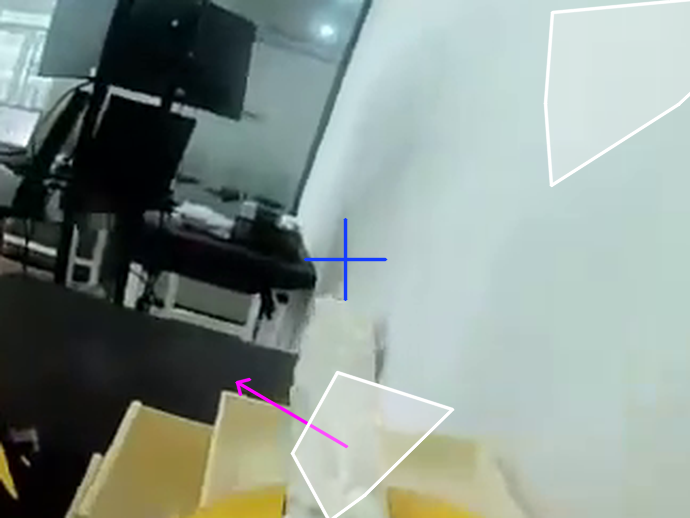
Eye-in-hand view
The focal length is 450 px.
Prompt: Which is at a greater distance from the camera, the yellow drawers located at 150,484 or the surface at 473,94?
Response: the surface at 473,94

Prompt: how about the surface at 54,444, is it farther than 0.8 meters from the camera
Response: no

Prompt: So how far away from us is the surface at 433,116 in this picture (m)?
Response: 0.823 meters

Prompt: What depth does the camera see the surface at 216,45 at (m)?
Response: 1.214 meters

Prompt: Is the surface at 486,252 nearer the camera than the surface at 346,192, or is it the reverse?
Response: the surface at 486,252

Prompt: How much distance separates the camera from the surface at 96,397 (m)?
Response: 0.454 meters

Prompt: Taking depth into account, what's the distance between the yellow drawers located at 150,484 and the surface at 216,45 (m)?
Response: 1.282 meters

